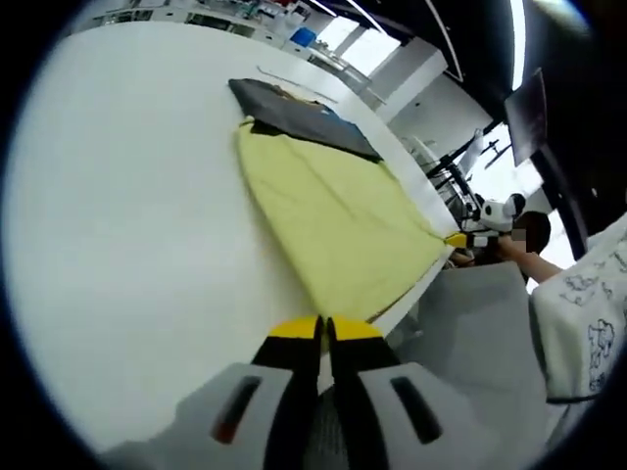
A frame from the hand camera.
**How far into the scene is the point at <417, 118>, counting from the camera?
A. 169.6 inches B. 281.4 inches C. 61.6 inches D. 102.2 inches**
A

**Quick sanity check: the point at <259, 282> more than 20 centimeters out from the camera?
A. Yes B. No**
B

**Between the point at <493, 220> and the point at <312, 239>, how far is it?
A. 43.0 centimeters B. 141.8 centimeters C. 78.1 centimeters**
A

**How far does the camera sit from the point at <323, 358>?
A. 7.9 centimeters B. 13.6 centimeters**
B

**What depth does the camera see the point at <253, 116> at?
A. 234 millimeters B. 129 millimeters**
A

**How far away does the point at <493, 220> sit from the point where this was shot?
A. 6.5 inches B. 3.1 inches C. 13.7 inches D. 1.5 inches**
C

